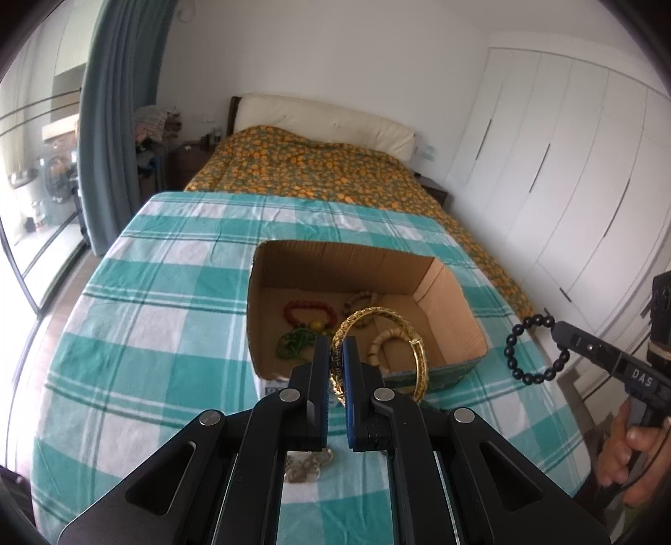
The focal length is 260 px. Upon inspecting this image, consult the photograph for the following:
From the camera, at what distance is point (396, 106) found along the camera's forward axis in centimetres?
206.8

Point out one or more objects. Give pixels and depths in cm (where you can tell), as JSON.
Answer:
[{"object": "open cardboard box", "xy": [457, 294], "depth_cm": 36.3}, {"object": "red bead bracelet", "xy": [310, 312]}, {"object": "gold bangle", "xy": [413, 336]}]

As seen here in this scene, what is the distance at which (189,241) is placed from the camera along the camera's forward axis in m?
0.444

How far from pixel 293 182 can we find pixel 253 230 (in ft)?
3.777

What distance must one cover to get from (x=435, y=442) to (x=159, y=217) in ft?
2.051

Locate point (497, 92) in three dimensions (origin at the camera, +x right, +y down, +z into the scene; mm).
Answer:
(1666, -1878, 1720)

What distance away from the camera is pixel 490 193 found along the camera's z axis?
2058mm

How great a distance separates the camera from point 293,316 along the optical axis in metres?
0.363

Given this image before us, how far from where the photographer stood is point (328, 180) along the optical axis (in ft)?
5.573

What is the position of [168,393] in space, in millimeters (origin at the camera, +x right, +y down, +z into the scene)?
(-188, 132, 231)

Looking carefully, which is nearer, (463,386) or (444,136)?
(463,386)

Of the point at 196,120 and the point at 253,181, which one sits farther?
the point at 196,120

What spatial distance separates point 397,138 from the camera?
2155 mm

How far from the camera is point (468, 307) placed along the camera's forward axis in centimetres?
33.7

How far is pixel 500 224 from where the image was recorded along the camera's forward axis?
1.960 metres

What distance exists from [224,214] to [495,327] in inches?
25.23

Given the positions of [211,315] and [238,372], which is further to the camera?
[211,315]

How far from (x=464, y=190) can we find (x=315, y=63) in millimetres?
1951
